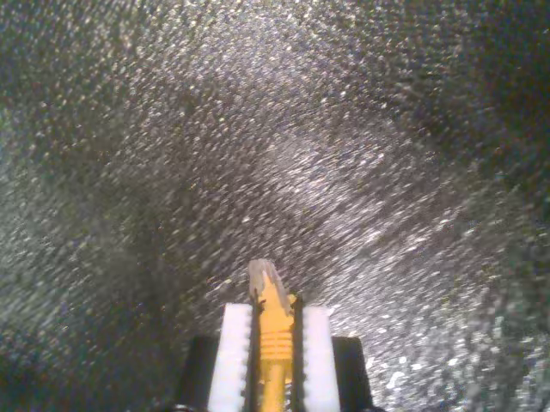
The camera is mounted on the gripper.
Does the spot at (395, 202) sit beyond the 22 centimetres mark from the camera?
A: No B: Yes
B
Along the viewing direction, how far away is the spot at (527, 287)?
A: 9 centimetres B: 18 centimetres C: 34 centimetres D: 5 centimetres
C
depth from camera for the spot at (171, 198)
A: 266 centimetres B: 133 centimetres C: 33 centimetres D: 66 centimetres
C
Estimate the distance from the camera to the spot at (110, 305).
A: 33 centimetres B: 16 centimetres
A
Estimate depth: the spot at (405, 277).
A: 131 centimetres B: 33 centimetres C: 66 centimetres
B
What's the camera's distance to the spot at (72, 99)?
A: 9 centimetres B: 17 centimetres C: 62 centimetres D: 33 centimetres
D
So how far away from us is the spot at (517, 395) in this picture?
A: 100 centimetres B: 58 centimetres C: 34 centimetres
C
